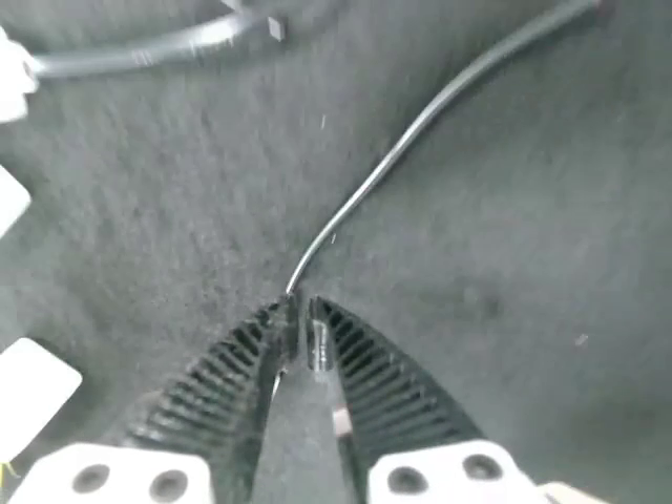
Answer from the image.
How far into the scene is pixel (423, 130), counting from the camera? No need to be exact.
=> Its depth is about 15 cm.
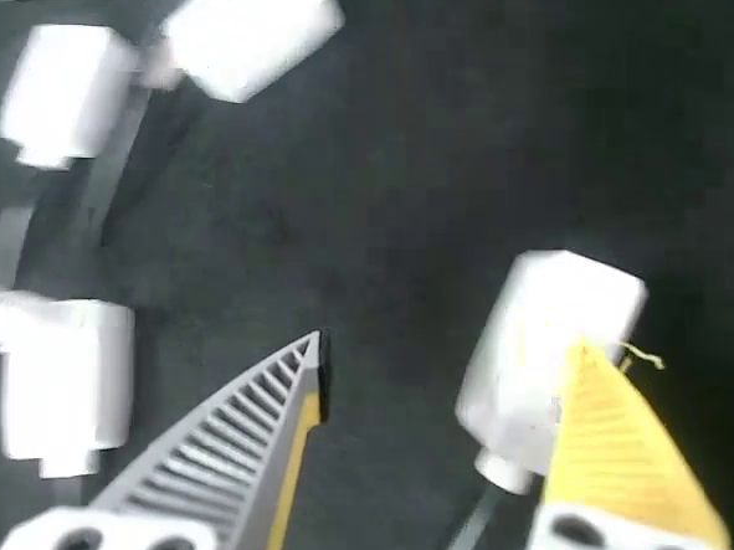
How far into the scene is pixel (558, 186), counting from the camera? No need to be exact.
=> Its depth is about 16 cm.
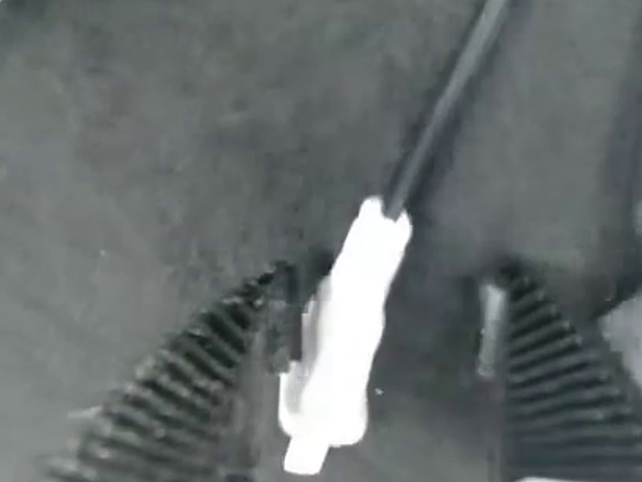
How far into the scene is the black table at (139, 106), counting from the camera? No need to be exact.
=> Its depth is about 12 cm.
